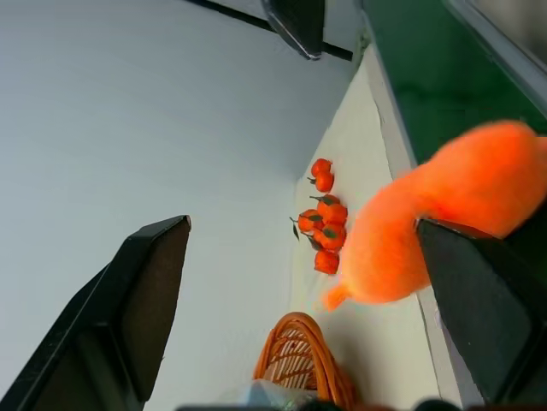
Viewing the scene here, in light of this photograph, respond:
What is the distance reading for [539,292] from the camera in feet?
0.209

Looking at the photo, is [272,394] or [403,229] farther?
[272,394]

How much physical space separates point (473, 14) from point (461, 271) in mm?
222

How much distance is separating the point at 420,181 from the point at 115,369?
0.112m

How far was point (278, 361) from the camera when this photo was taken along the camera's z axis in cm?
45.3

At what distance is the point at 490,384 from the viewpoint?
71 mm

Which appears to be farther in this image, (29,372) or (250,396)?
(250,396)

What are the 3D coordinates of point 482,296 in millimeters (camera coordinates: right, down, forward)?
(46, 20, 73)

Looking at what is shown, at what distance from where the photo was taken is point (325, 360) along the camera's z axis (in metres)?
0.315

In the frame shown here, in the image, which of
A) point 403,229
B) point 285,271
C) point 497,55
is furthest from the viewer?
point 285,271

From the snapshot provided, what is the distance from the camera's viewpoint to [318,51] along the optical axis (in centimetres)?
16.0

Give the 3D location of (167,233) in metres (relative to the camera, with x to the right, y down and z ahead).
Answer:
(-0.027, 0.007, 0.086)

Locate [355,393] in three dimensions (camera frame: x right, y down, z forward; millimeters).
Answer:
(84, 188, 338)

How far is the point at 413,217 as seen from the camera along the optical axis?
0.373 ft

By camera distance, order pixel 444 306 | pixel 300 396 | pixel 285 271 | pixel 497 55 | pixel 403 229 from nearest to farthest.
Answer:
pixel 444 306
pixel 403 229
pixel 497 55
pixel 300 396
pixel 285 271

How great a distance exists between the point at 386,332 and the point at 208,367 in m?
0.354

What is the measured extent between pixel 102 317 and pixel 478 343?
0.258ft

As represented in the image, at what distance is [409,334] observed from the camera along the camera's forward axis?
29.4 cm

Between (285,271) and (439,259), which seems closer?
(439,259)

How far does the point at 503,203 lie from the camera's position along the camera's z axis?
0.361 ft

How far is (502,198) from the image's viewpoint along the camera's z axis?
110 millimetres

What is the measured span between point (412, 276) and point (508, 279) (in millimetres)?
48

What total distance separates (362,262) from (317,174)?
1.839 ft
